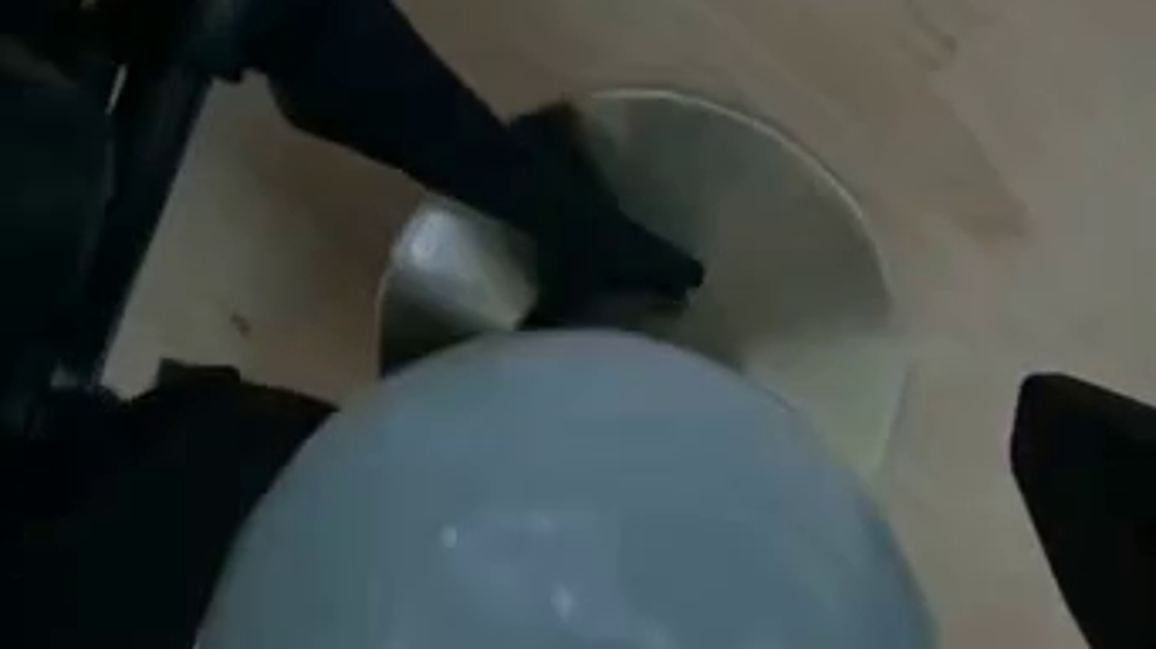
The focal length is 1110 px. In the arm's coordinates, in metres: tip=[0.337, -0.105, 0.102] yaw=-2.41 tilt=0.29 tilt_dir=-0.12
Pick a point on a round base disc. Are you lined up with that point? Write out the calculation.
Round base disc: at (718, 180)
Going straight down, the gripper lands at: (625, 402)
Error right in the image ≈ 0.007 m
Error up in the image ≈ 0.010 m
Image right, in the arm's axes = (cos(yaw), sin(yaw)) = (cos(-2.41), sin(-2.41)) = (-0.744, -0.668)
Image up, in the arm's axes = (-sin(yaw), cos(yaw)) = (0.668, -0.744)
Move = error right × image right + error up × image up = 0.007 × (-0.744, -0.668) + 0.010 × (0.668, -0.744) = (0.001, -0.012) m
New position = tip + move = (0.337, -0.105) + (0.001, -0.012) = (0.338, -0.117) m
Length of the move = √(0.001² + (-0.012)²) = 0.012 m
Lined up (within 0.02 m)? 0.012 < 0.02, so yes
